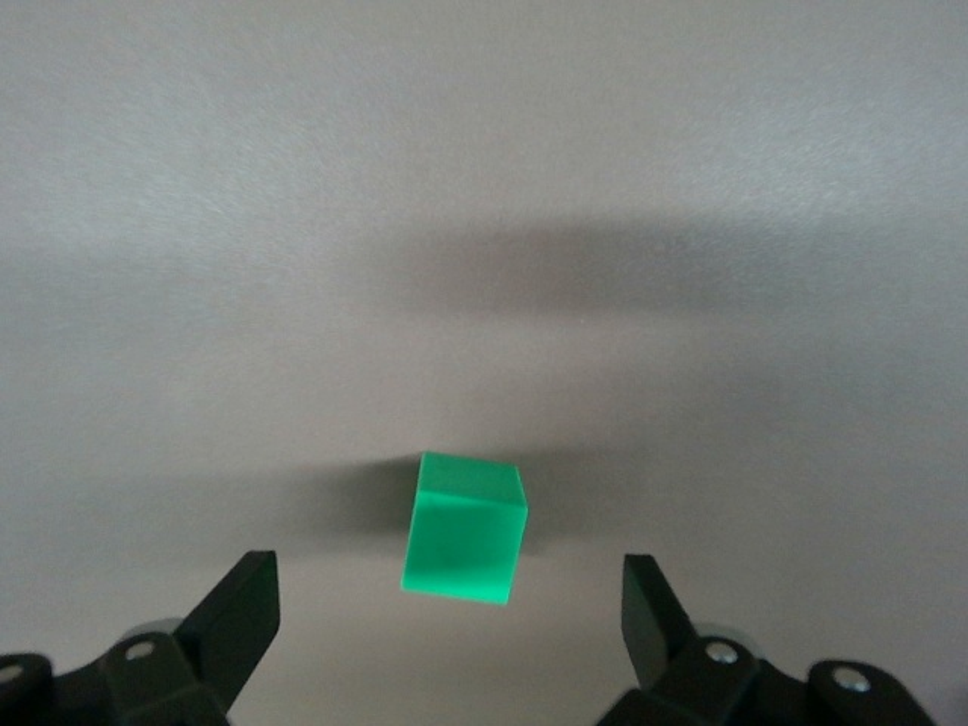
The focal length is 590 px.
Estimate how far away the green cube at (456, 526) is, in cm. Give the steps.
Physical span ≈ 3.2 cm
Endpoints: (412, 520), (522, 537)
Span in pixels = √((522 − 412)² + (537 − 520)²) = 111 px
Distance = focal length × physical span ÷ span in pixels = 590 × 3.2 ÷ 111 = 17.0 cm
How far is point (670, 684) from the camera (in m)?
0.095
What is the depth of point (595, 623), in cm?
20.9
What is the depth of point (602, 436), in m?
0.195
